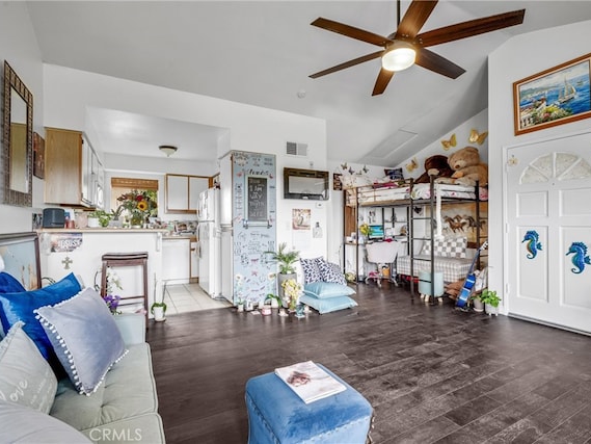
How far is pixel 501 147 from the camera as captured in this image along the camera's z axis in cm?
395

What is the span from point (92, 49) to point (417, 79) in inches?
157

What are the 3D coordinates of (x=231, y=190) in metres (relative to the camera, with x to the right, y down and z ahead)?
(-0.91, -0.44, 4.26)

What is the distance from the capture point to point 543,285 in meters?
3.58

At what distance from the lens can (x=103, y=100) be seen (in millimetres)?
3489

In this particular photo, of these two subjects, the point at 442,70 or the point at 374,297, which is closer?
the point at 442,70

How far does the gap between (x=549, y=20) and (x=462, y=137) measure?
7.76 ft

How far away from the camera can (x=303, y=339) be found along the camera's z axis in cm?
309

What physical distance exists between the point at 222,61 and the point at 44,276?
9.95ft

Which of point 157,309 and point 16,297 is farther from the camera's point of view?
point 157,309

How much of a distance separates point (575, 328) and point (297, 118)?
4.29 meters

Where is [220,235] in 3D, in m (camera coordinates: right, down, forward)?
(-1.18, 0.21, 4.75)

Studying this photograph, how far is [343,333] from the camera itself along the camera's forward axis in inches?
128

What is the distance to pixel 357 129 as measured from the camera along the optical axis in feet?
17.5

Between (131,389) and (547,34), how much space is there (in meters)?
5.12

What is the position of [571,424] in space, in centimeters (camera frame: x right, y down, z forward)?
(161, 118, 179)

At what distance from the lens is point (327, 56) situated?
11.9 feet

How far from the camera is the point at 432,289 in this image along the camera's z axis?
178 inches

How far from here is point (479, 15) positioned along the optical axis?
3.38 m

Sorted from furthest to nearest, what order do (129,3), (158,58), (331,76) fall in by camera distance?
(331,76), (158,58), (129,3)

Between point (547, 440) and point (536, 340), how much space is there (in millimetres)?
1752

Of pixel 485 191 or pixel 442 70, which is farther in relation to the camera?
pixel 485 191

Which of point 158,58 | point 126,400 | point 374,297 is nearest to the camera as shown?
point 126,400
